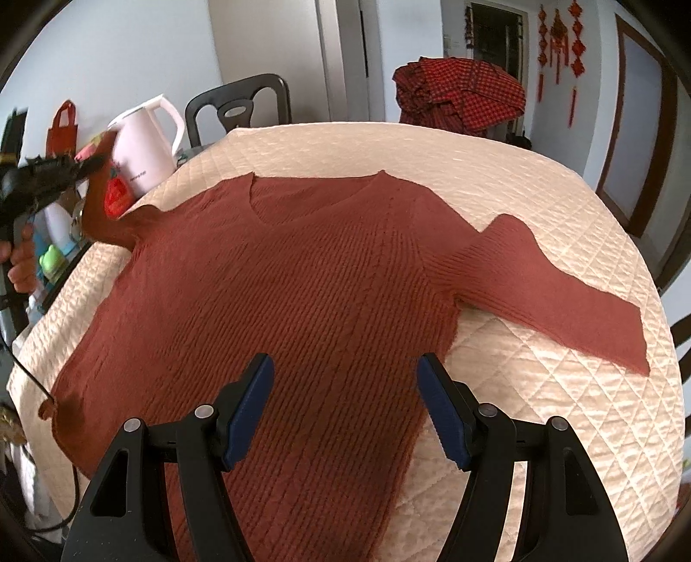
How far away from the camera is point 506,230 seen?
16.9 cm

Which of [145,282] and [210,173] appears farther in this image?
[210,173]

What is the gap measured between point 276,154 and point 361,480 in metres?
0.49

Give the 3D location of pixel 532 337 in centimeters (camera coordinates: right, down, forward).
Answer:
(13.3, 3.4, 15.0)

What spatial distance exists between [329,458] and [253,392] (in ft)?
0.19

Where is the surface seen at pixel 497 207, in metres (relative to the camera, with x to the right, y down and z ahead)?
(0.178, -0.094, 0.260)

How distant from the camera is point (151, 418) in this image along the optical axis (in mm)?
126

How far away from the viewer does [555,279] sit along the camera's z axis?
0.540 ft

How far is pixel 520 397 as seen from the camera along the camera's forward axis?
125 millimetres

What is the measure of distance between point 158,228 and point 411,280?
12.27 inches

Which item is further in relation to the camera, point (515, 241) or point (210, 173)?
point (210, 173)

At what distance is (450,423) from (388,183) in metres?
0.26

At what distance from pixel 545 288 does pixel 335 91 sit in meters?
1.10

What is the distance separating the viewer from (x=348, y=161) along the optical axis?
37.1 cm

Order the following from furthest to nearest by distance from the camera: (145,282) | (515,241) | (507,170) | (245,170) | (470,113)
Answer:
(470,113) → (245,170) → (507,170) → (145,282) → (515,241)

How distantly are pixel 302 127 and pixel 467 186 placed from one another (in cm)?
45.8

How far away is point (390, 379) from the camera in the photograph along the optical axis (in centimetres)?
13.9

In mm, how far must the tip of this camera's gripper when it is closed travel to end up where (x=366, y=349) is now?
27

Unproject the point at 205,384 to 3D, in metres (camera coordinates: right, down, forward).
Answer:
(-0.088, 0.060, 0.145)

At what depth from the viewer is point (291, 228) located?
245mm

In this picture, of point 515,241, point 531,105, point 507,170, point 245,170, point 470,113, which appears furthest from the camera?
point 531,105

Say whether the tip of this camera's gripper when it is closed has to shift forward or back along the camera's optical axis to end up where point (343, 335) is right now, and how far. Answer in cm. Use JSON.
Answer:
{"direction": "forward", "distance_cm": 3.2}

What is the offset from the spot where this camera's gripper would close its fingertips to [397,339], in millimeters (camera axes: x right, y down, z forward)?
(31, -7, 25)

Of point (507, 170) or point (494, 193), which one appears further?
point (507, 170)

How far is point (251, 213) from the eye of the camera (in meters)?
0.28

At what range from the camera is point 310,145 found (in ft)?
1.46

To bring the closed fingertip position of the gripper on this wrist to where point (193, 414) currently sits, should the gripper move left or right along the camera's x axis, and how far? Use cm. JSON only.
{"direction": "left", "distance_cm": 4.9}
